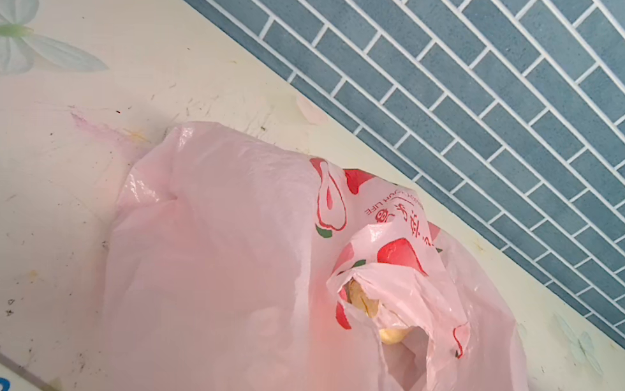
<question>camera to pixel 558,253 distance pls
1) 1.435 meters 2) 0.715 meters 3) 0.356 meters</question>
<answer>2</answer>
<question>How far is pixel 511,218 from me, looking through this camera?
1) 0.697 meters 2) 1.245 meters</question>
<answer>1</answer>
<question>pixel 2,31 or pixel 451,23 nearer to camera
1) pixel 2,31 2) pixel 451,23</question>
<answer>1</answer>
